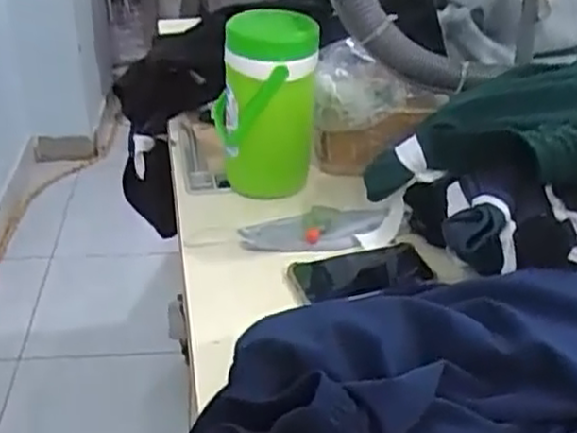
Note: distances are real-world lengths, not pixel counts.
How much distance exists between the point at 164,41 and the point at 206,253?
0.57 m

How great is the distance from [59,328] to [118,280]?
0.19 m

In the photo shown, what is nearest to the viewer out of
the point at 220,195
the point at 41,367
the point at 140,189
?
the point at 220,195

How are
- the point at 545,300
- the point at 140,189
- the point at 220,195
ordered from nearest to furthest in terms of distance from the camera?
the point at 545,300 → the point at 220,195 → the point at 140,189

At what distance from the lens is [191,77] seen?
1.08 m

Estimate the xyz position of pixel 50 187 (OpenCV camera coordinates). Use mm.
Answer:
(-744, -90, 2262)

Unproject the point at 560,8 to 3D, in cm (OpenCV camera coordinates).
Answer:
(42.9, -32.9, 113.9)

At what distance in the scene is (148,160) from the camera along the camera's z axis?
1072 mm

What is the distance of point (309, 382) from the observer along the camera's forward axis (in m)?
0.51

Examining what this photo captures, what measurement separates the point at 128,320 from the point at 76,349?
0.14m

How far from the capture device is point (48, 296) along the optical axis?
1866 mm

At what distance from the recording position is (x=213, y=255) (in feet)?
2.66

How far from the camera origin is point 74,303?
183.1 cm

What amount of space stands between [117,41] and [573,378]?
97.54 inches

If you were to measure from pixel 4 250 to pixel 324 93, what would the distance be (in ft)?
4.41

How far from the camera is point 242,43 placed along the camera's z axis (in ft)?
2.66

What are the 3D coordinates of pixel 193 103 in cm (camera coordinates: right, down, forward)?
(-14.4, -17.1, 109.2)

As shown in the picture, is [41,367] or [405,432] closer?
[405,432]

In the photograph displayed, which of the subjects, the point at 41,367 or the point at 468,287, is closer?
the point at 468,287

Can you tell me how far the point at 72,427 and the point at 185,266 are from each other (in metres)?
0.99

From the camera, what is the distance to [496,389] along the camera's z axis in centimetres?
55.1

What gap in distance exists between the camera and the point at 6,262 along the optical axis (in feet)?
6.47

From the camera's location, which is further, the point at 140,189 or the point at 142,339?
the point at 142,339
